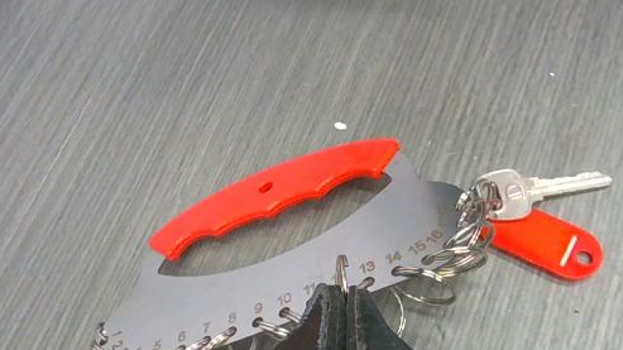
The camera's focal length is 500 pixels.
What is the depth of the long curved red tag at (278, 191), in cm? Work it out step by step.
Actual span: about 11.7 cm
Opposite edges: (150, 243), (398, 143)
Apparent span = sqrt((398 - 150)^2 + (243 - 143)^2) = 267 px
Depth = focal length * actual span / apparent span = 500 * 11.7 / 267 = 21.9 cm
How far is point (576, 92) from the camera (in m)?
0.210
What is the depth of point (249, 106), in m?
0.242
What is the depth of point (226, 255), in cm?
21.7
